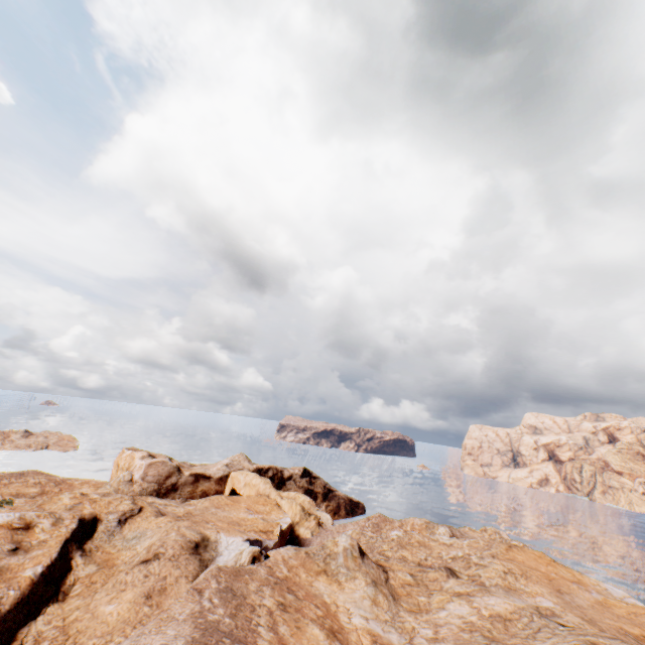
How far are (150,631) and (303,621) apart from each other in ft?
25.8

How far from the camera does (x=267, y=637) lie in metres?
15.8

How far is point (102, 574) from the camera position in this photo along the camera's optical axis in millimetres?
22859

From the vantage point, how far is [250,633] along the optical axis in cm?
1563

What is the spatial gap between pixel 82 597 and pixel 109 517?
9882 millimetres

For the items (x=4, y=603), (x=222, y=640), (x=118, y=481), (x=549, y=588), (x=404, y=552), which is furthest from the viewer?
(x=118, y=481)

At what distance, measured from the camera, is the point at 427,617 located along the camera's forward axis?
2127cm

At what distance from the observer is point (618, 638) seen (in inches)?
698

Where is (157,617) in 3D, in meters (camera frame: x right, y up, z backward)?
(-8.41, -15.04, -16.45)

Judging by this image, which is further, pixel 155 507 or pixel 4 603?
pixel 155 507

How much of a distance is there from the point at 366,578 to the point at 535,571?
15.1 meters

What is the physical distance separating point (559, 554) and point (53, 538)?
292 feet

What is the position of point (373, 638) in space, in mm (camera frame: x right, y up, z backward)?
(2860, -17757, -18125)

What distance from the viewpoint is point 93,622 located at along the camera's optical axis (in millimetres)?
18094

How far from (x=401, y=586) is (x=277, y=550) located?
9893 millimetres

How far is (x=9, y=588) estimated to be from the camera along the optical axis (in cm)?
1836

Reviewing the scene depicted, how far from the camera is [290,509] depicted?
160ft

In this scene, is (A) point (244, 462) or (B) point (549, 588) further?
(A) point (244, 462)

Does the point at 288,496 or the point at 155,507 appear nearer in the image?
the point at 155,507

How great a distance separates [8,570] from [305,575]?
18.7 metres

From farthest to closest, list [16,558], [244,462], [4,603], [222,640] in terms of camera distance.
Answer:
[244,462] → [16,558] → [4,603] → [222,640]

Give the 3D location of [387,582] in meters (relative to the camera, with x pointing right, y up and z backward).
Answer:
(4.97, -19.83, -24.64)

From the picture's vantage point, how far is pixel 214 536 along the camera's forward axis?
26.1m
